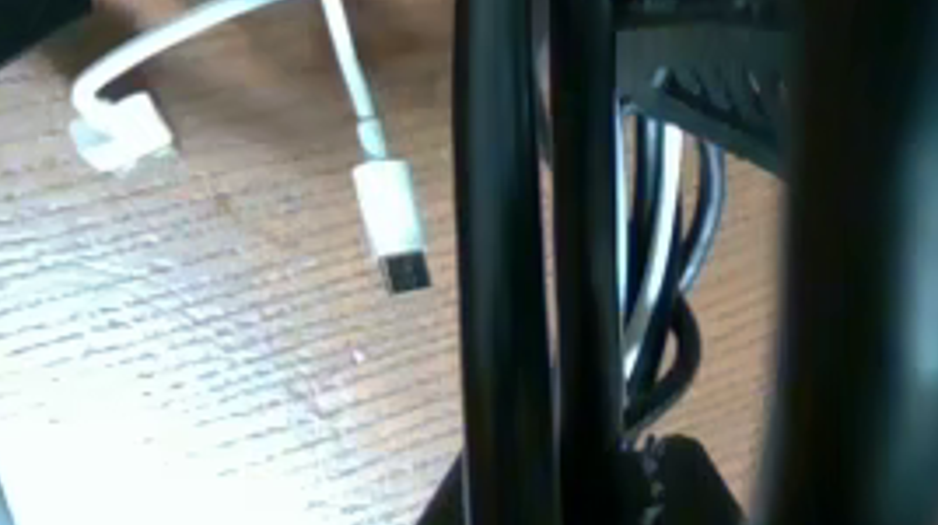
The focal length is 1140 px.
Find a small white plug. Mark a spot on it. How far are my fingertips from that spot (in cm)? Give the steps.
Where the fingertips would meet: pixel (577, 505), depth ≈ 9.5 cm
Small white plug: pixel (127, 134), depth ≈ 20.9 cm
Forward = object depth - fingertip depth = 20.9 - 9.5 = 11.4 cm
Right of the fingertips ≈ -8.4 cm
Down from the fingertips ≈ -2.8 cm
Distance = √(forward² + right² + down²) = √(11.4² + (-8.4)² + (-2.8)²) = 14.4 cm
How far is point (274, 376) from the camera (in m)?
0.231
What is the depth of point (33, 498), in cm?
21.1
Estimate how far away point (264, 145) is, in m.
0.223
